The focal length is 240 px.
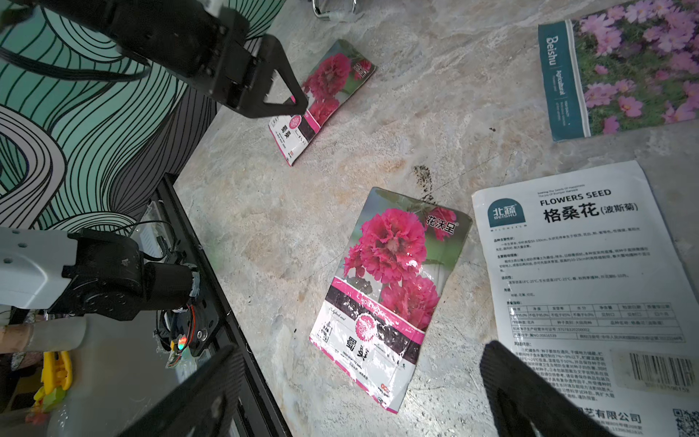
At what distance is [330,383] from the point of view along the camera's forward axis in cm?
24.8

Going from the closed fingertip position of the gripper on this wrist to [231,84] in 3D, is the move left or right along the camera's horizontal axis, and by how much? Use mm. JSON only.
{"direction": "left", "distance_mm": 108}

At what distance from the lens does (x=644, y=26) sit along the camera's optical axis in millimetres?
201

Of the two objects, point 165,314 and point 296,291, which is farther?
point 165,314

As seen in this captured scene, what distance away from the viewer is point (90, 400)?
1.526ft

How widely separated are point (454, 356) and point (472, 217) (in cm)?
11.1

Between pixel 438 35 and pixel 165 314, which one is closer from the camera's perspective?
pixel 438 35

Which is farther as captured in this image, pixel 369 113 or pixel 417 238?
pixel 369 113

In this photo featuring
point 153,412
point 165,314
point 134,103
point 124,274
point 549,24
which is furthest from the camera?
point 134,103

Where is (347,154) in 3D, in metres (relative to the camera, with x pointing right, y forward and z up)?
(-0.011, 0.314, 0.073)

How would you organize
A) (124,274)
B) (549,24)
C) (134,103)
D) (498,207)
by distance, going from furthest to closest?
(134,103), (124,274), (549,24), (498,207)

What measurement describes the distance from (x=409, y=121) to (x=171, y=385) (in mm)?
484

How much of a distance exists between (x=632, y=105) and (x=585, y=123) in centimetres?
3.0

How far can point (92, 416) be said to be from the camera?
1.467 ft

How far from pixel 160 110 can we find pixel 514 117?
0.62 m

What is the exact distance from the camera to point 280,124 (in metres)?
0.39

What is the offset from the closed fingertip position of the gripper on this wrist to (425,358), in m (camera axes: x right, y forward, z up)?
(0.060, 0.117, -0.065)

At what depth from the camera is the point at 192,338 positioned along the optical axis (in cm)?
34.7

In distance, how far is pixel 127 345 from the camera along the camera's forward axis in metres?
0.45

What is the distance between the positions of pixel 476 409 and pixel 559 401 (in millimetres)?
155

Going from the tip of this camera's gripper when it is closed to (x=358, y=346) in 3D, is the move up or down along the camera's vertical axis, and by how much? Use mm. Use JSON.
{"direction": "down", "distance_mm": 70}

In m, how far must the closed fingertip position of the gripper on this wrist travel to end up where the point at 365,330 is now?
0.16

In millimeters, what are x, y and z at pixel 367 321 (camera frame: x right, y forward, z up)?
(12, 246, -98)

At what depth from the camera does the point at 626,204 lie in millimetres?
177

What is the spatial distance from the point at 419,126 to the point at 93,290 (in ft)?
1.32

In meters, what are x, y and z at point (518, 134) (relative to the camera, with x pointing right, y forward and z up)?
(0.149, 0.225, 0.069)

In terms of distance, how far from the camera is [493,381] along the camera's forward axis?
9.0cm
